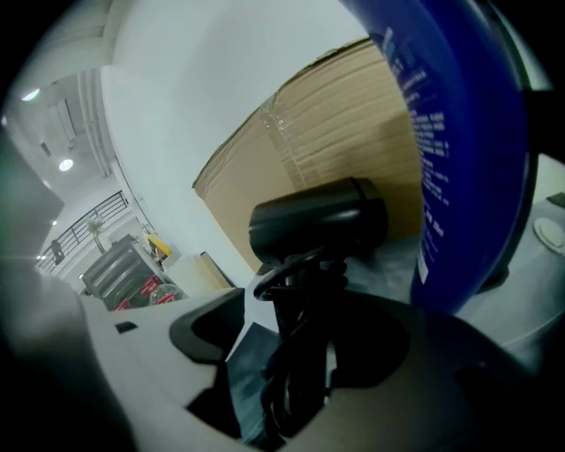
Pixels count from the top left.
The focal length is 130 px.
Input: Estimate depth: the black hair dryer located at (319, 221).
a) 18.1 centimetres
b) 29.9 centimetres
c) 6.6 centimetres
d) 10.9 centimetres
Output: d
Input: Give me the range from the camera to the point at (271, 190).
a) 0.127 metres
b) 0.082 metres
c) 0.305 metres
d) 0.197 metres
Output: d
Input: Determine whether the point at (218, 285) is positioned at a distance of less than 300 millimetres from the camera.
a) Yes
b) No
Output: b
